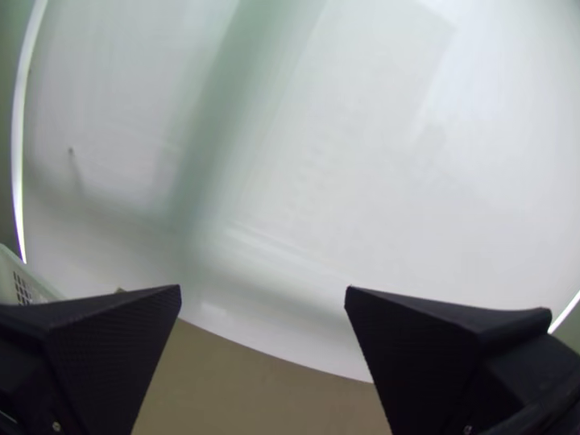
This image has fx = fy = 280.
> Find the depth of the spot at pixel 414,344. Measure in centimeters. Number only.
6.5
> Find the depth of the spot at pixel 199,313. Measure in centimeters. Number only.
62.6
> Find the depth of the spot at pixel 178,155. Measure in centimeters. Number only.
45.1
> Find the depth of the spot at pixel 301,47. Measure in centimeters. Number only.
37.0
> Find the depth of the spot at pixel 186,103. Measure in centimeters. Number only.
40.9
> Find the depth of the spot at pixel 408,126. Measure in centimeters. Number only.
42.1
